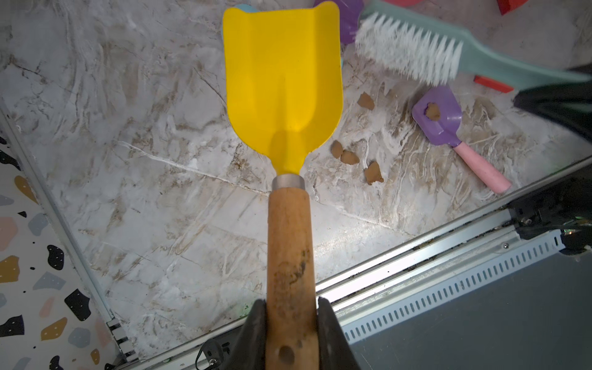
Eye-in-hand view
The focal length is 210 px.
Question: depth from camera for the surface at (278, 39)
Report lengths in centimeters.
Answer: About 12.8 centimeters

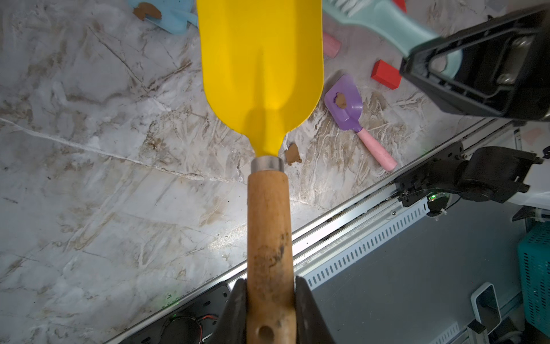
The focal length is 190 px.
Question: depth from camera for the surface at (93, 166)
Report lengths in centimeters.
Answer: About 29.2 centimeters

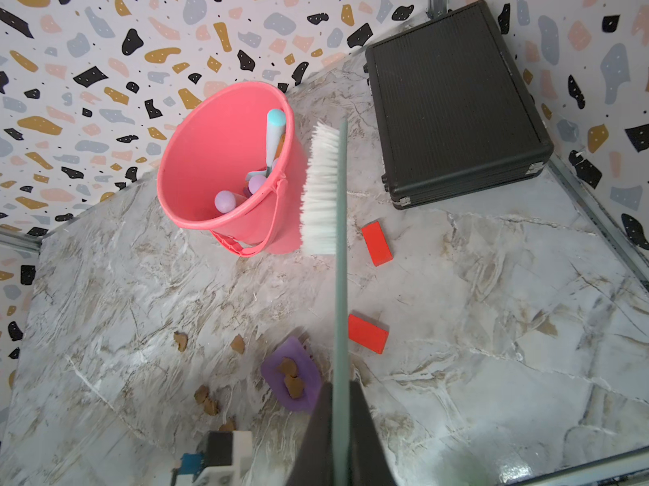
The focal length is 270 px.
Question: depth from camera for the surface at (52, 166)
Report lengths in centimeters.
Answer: About 67.0 centimeters

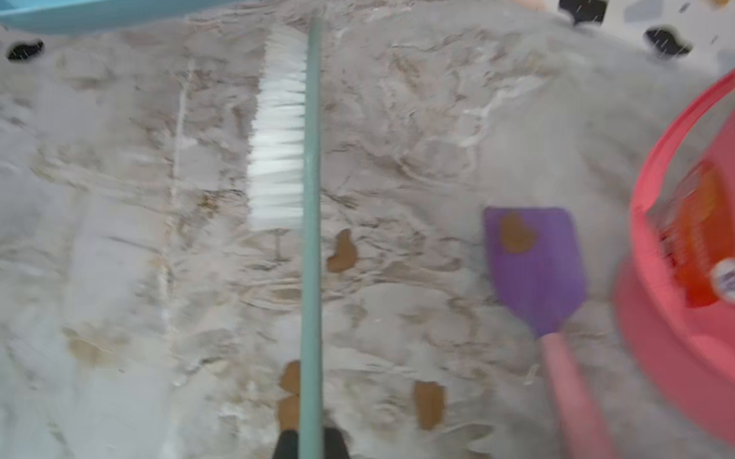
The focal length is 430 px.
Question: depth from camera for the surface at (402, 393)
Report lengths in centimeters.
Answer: About 30.8 centimeters

